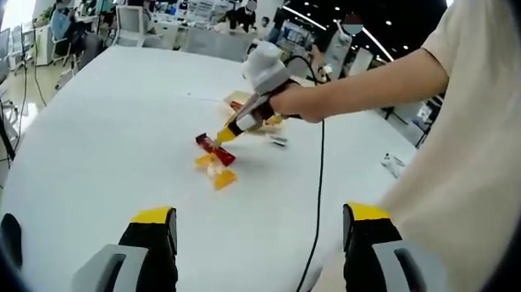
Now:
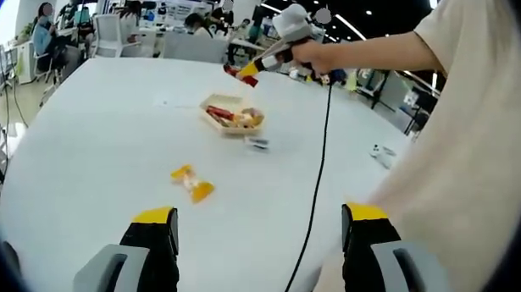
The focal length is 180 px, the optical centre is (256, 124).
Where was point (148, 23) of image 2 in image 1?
[169, 17]
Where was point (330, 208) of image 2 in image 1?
[341, 207]
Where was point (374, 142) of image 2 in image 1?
[385, 151]
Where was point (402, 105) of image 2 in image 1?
[416, 119]
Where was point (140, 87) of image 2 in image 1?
[164, 77]
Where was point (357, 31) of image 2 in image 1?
[377, 41]
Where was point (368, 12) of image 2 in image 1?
[388, 22]
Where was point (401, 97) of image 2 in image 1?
[415, 111]
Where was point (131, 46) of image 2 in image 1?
[153, 37]
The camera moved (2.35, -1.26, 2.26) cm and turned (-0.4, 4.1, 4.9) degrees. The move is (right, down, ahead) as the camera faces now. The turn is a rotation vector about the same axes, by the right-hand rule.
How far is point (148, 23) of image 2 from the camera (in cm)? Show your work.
Same point in image 1: (169, 17)
Lens distortion: too large to triangulate
Estimated depth ≈ 440.4 cm
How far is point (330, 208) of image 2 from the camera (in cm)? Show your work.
Same point in image 1: (341, 207)
Lens distortion: too large to triangulate
Estimated depth ≈ 35.3 cm
